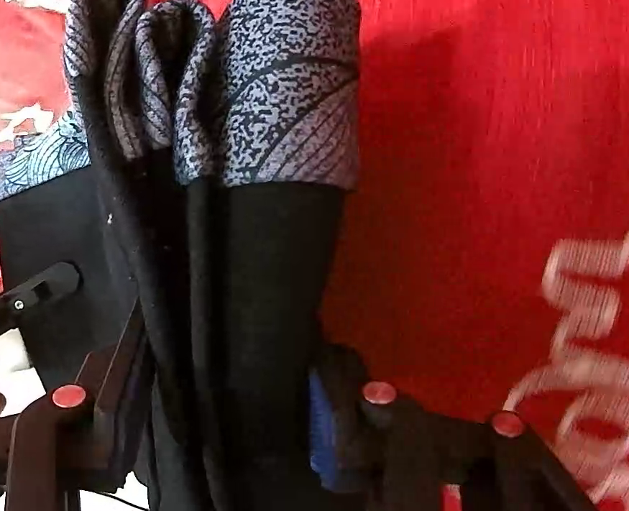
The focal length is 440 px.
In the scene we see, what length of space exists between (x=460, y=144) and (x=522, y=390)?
9.5 centimetres

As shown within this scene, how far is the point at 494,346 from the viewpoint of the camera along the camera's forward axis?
155 millimetres

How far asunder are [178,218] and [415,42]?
131 millimetres

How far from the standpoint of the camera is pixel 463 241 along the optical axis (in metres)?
0.163

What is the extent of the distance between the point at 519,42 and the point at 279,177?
11.3 centimetres

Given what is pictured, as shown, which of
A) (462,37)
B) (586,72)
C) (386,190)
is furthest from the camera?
(386,190)

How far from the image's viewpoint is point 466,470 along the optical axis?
75mm

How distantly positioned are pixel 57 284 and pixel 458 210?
0.191m

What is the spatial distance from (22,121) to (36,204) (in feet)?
1.945

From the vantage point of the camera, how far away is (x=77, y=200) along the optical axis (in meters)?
0.190

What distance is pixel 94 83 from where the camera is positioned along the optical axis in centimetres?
8.1

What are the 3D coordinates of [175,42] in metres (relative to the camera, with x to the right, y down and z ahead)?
(-0.032, -0.050, 0.092)

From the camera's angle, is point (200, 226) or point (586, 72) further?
point (586, 72)

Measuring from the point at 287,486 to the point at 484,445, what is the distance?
5.4cm

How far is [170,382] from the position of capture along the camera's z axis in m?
0.096

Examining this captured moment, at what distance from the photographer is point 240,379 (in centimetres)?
9.5

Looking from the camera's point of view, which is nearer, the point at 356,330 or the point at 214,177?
the point at 214,177

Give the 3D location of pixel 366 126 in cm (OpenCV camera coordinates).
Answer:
(2.4, -5.6, 19.1)

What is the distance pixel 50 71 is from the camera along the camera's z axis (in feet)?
1.384

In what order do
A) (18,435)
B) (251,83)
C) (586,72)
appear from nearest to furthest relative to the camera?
1. (18,435)
2. (251,83)
3. (586,72)

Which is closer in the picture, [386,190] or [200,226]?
[200,226]

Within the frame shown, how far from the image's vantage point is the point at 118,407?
75mm

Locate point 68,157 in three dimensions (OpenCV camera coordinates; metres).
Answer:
(-0.117, -0.046, 0.184)
